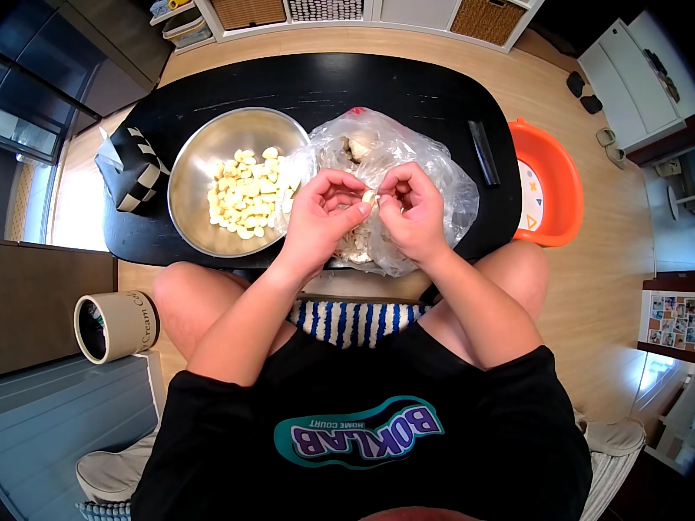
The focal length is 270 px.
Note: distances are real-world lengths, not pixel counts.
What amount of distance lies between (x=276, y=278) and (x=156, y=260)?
0.343 metres

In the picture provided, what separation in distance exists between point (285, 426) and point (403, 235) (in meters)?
0.241

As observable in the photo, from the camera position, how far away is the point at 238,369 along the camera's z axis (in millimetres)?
293

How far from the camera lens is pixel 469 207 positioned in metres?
0.382

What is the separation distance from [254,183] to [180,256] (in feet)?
0.653

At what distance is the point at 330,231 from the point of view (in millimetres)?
277

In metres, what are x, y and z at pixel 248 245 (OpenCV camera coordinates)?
(-0.169, -0.026, 0.435)

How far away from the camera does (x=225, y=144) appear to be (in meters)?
0.415

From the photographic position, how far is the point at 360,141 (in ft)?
1.325

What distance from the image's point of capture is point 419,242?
0.915ft

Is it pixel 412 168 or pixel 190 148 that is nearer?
pixel 412 168

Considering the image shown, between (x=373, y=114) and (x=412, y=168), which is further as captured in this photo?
(x=373, y=114)

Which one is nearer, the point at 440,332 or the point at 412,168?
the point at 412,168

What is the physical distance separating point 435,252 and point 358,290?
0.586 meters

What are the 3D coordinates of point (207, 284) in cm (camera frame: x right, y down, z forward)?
(-20.6, 3.4, 35.5)

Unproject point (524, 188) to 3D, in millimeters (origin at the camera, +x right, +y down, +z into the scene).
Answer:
(558, -227, 681)

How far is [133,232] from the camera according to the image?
43.8 cm

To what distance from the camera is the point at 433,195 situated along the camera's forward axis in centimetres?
26.2

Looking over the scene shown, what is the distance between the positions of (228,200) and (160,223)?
6.93 inches

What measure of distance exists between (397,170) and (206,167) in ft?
1.123

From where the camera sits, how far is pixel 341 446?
22.6 cm
